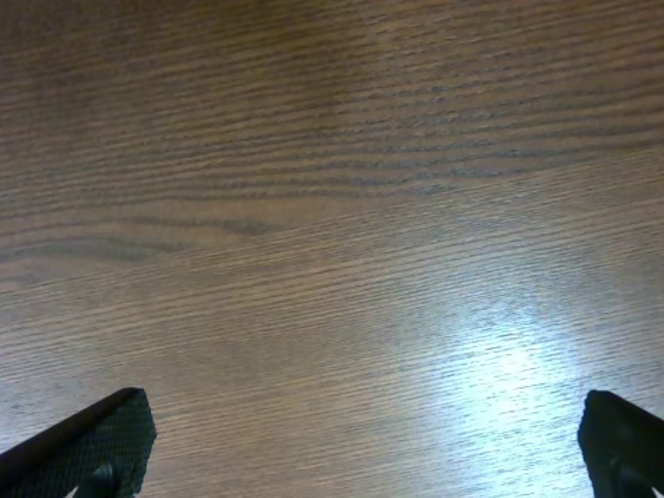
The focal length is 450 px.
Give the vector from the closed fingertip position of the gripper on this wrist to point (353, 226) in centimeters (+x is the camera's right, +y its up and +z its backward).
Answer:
(0.3, 4.4, -8.9)

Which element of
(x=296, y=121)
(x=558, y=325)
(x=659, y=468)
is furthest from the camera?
(x=558, y=325)

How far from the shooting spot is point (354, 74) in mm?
168

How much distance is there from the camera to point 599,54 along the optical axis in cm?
16.5

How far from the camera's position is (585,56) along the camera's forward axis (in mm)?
165

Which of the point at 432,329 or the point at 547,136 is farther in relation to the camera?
the point at 432,329

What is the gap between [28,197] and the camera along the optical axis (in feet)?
0.60

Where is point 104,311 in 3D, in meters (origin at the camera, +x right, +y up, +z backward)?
(-0.096, -0.027, -0.195)

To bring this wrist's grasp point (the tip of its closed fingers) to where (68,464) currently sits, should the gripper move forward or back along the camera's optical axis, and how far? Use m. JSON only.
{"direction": "back", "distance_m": 0.022}

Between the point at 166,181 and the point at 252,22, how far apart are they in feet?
0.22

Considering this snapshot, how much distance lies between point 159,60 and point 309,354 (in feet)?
0.43

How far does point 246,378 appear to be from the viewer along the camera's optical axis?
204mm

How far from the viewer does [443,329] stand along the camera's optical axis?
197mm

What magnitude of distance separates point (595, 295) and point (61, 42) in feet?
0.77

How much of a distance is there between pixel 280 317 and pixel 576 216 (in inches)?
5.23

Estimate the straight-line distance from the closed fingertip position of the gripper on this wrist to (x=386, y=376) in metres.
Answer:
0.11

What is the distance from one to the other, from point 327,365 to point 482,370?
2.80 inches

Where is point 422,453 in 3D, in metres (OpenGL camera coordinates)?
(0.044, -0.099, -0.215)

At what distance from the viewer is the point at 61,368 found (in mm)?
203

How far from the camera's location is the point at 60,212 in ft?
0.60

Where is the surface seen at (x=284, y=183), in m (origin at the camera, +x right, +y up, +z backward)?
(-0.018, 0.026, -0.179)

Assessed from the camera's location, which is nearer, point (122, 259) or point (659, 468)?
point (659, 468)

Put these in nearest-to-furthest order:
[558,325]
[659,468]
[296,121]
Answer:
[659,468]
[296,121]
[558,325]

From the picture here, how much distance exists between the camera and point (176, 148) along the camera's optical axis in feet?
0.58

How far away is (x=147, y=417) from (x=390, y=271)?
11.5 cm

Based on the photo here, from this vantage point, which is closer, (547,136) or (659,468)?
(659,468)

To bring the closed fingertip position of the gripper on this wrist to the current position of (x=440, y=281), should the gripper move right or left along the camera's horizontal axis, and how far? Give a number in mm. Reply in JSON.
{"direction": "right", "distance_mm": 41}
